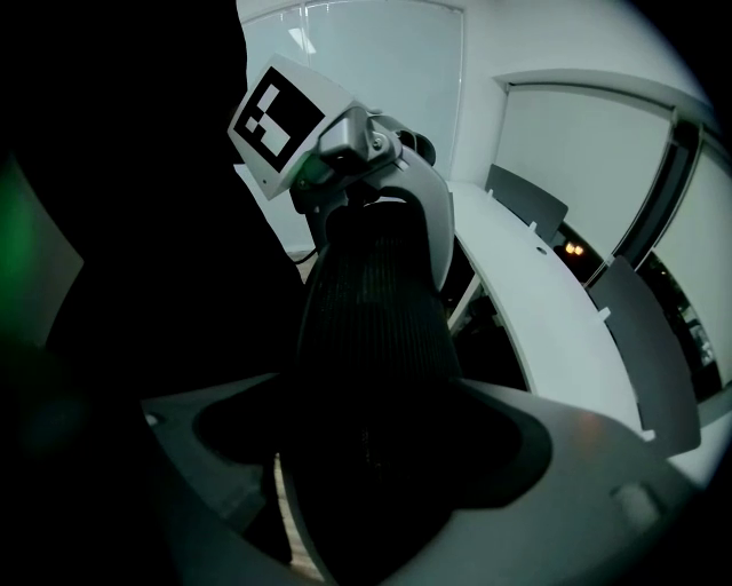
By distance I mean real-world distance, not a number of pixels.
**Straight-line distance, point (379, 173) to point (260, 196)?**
I'd say 1.883 m.

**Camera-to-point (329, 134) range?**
It's about 0.074 m away.

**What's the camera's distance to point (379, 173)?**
Depth: 0.108 m.

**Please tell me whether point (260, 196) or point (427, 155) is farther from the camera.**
Point (260, 196) is deeper.

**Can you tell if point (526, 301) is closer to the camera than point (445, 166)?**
yes

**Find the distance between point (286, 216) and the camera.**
I'd estimate 1.566 m.

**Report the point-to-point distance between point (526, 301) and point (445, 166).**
Best guess: 1.444 m.

